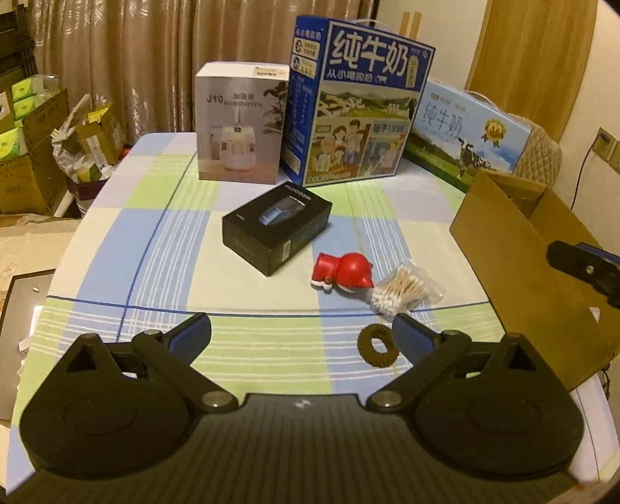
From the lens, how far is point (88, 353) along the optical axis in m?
0.070

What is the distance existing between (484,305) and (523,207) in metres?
0.246

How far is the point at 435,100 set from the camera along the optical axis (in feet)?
1.720

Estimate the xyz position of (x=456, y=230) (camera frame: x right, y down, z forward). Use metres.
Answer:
(0.262, -0.027, 0.443)

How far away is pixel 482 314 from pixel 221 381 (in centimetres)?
34.3

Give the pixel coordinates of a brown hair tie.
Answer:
(378,345)

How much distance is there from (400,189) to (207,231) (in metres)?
0.369

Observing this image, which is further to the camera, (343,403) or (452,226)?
(452,226)

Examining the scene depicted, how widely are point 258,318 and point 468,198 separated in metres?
0.367

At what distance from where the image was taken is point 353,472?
0.039 metres

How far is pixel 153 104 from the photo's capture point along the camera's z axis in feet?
4.099

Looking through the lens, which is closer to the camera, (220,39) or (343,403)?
(343,403)

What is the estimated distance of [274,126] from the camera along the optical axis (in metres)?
0.405

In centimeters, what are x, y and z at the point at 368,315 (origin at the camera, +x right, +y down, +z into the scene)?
(7.6, 8.0, 32.2)

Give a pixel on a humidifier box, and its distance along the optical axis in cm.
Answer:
(242,124), 40.0 cm

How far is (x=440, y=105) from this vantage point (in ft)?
1.712

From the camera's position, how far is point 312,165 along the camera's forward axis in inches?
18.03

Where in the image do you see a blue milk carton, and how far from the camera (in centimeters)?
(360, 101), 40.6 centimeters

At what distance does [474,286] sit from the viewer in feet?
1.231

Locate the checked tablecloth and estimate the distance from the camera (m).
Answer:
(155,240), 0.354 m

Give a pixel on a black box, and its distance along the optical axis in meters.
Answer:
[277,227], 0.341 meters

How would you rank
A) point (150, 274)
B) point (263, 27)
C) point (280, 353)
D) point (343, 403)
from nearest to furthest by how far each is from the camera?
point (343, 403)
point (280, 353)
point (150, 274)
point (263, 27)
